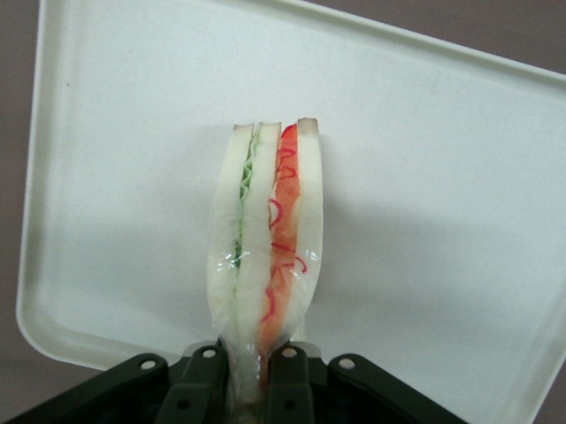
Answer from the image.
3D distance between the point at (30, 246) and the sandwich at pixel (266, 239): 19 centimetres.
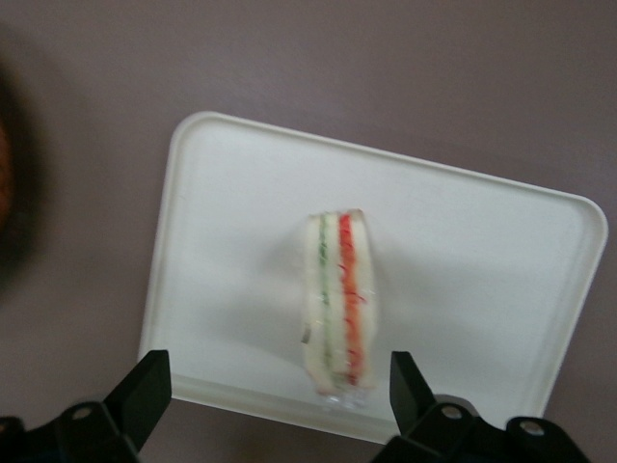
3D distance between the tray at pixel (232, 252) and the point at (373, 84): 19 centimetres.
